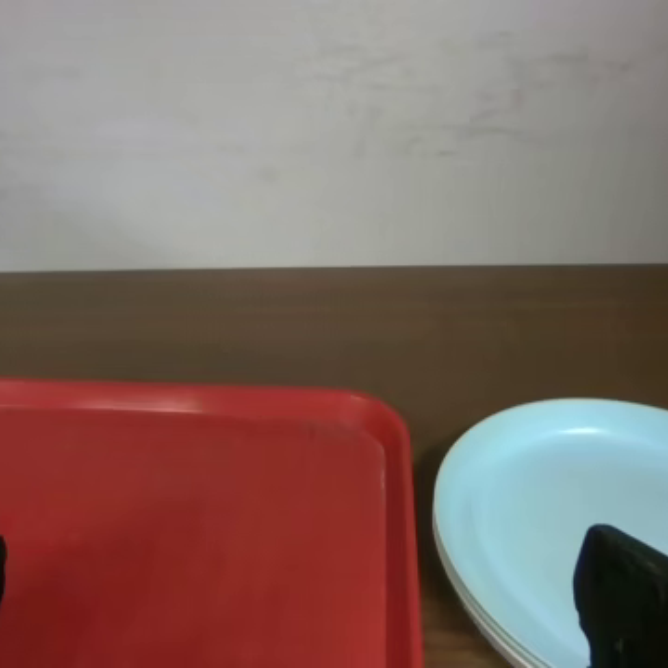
Please report the distance between the lens and the red tray near (199, 507). Use a full sentence.
In camera coordinates, the red tray near (199, 507) has a depth of 33.4 cm.
For the next grasp on the red tray near (199, 507), shift left or shift right? Use a full sentence.
Compared with the jaws, the red tray near (199, 507) is off to the left.
